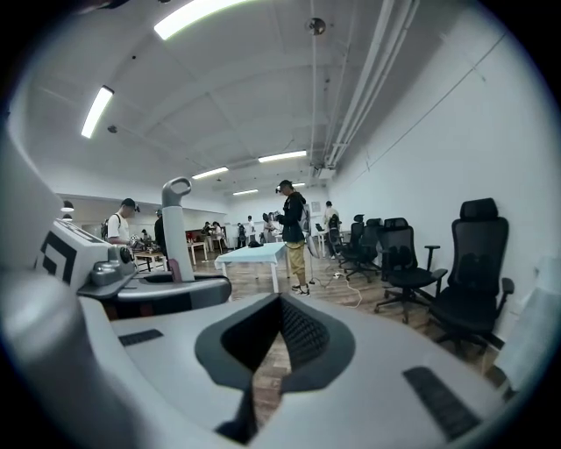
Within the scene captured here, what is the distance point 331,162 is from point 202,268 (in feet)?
16.170

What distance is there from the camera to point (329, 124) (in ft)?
8.538

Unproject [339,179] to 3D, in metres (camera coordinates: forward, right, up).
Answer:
(4.159, 1.989, 1.644)

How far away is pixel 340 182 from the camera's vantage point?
4.138 m

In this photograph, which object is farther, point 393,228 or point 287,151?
point 287,151

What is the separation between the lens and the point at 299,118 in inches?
98.51

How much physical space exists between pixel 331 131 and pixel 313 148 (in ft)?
3.706

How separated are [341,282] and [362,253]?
64.1cm

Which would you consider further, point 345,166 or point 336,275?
point 345,166

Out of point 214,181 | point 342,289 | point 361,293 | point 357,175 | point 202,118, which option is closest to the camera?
point 361,293

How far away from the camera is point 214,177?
464.3 cm

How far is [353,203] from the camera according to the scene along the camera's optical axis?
3.303 m

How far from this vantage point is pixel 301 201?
1807 mm

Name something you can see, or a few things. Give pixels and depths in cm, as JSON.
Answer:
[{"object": "handle", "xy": [174, 231], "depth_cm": 11.4}]

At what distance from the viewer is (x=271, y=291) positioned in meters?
2.081

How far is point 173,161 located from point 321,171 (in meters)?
4.764

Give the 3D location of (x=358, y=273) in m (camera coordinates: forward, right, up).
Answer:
(2.317, 1.528, -0.902)

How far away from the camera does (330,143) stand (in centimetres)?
301.0
